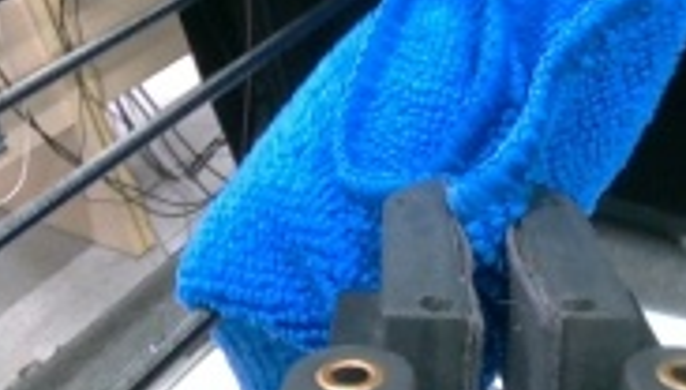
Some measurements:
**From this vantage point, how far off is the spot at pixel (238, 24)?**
136.5 centimeters.

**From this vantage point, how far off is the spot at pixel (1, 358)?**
152.1 centimeters.

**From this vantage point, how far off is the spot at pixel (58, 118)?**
149.4 centimeters.

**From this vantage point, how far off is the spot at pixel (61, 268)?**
172.6 centimeters.

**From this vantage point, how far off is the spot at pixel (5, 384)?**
146.1 centimeters.

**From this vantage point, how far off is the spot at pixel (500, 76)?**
13.8 centimeters.

